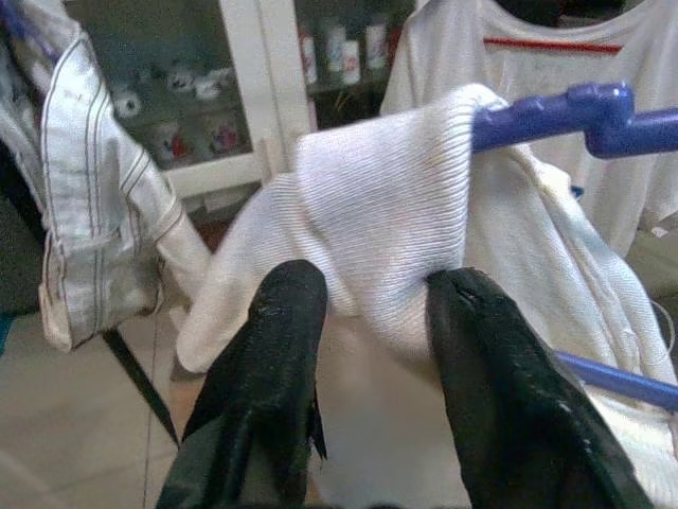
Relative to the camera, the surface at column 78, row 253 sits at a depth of 38.5 centimeters.
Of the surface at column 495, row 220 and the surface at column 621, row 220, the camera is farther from the surface at column 621, row 220.
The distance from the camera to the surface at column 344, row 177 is 9.8 centimeters.
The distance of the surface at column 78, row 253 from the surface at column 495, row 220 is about 39.2 centimeters.
